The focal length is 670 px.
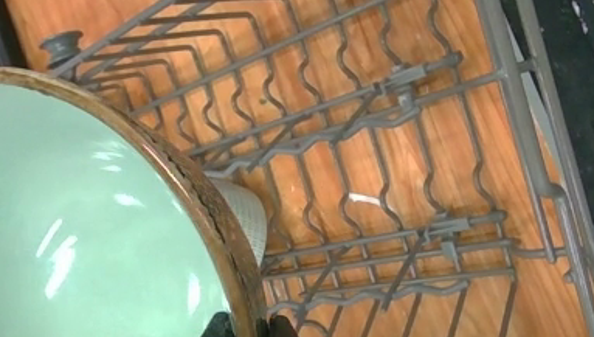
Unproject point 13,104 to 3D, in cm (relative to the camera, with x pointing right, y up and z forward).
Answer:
(-6.3, 1.4, 14.7)

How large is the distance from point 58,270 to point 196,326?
45 millimetres

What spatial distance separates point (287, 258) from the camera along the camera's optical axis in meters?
0.457

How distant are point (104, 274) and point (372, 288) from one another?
0.868 feet

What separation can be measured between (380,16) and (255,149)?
123 mm

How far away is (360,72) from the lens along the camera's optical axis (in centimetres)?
39.4

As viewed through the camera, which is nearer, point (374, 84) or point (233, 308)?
point (233, 308)

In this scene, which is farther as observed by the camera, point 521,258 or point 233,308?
point 521,258

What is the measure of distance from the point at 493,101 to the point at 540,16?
1.79 inches

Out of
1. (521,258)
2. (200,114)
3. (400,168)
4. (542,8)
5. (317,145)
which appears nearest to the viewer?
(542,8)

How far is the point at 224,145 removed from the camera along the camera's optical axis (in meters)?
0.468

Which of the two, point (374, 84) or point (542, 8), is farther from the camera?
point (374, 84)

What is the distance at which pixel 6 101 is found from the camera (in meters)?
0.146

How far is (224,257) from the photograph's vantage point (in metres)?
0.124

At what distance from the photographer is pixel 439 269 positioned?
0.390 metres

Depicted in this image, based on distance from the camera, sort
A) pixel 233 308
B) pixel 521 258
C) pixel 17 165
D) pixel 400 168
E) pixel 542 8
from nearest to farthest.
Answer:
pixel 233 308 < pixel 17 165 < pixel 542 8 < pixel 521 258 < pixel 400 168

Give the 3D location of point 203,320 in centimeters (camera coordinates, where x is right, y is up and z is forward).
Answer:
(-2.4, -3.9, 16.7)

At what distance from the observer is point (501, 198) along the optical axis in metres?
0.361

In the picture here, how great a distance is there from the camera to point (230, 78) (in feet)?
1.487

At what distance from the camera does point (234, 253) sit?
0.128 metres

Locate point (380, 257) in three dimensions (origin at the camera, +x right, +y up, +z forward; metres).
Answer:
(0.050, -0.054, 0.409)

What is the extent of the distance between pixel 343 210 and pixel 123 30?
165 millimetres
